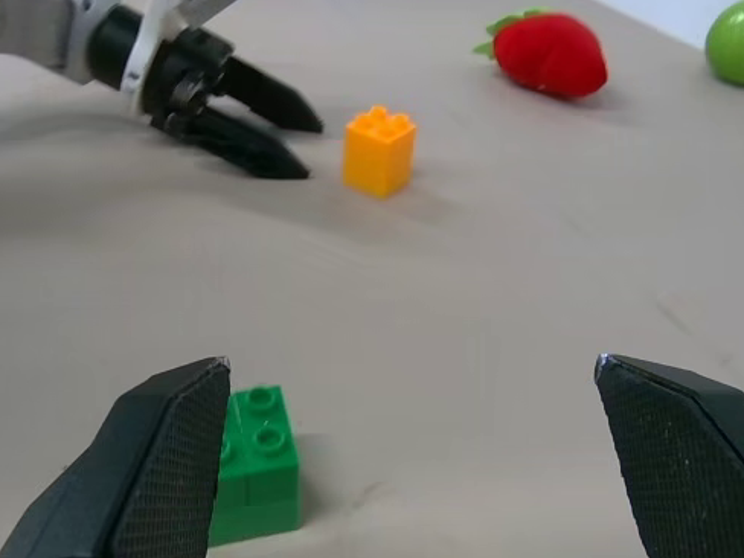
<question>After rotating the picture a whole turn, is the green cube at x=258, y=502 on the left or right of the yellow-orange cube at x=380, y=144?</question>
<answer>Left</answer>
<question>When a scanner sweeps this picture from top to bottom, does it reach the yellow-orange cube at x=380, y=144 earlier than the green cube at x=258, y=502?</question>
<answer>Yes</answer>
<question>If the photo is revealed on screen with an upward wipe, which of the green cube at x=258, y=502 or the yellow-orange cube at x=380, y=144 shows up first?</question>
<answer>The green cube</answer>
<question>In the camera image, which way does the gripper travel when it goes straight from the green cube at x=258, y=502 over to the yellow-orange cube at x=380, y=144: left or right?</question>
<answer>Right</answer>
